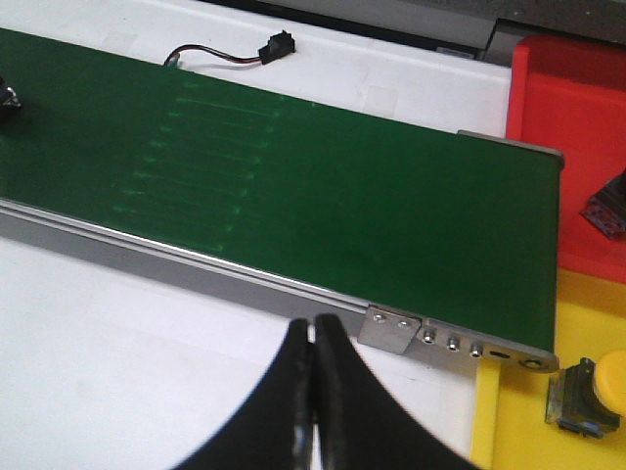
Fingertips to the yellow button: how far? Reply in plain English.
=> Around 9 inches to the yellow button.
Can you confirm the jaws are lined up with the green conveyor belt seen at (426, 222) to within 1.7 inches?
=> no
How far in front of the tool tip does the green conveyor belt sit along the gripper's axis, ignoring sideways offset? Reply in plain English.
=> 8 inches forward.
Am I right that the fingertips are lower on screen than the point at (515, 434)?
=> No.
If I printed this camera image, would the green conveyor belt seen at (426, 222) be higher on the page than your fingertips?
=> Yes.
